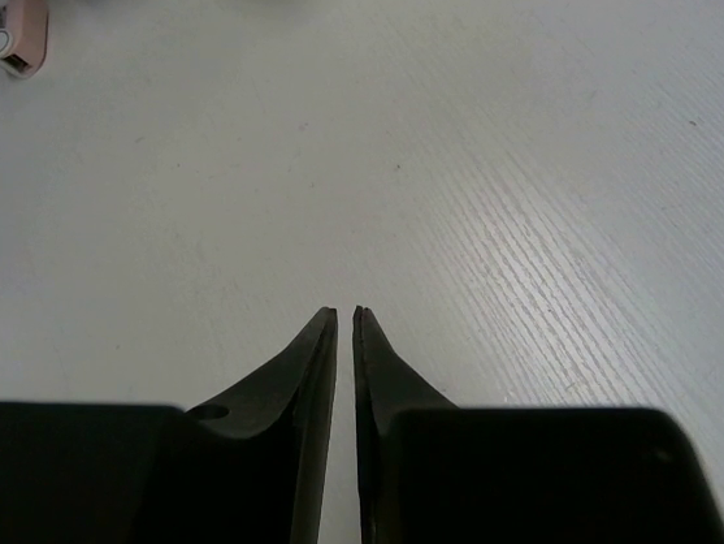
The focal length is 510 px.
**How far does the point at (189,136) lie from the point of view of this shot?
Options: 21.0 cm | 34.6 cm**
34.6 cm

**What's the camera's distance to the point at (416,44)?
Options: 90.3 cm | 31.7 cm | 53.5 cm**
31.7 cm

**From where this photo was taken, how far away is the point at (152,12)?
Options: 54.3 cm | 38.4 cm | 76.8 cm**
38.4 cm

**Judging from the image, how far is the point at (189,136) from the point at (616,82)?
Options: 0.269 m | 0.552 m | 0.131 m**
0.269 m

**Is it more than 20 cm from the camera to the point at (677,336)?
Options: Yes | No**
Yes

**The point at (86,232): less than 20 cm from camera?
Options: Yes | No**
No

